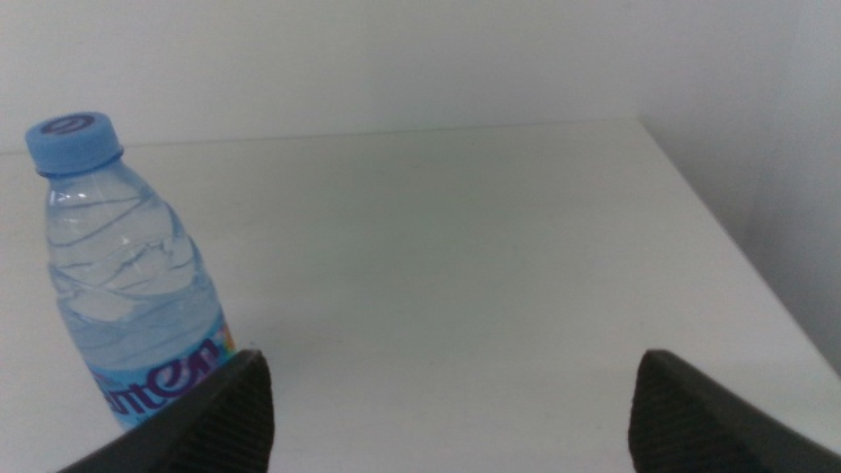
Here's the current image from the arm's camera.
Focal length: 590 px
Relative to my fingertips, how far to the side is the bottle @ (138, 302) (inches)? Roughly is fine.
Left: 5 in.
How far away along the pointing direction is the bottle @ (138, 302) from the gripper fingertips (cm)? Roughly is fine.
Roughly 13 cm.
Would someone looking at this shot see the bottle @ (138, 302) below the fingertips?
No.
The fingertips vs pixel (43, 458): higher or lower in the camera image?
Higher.
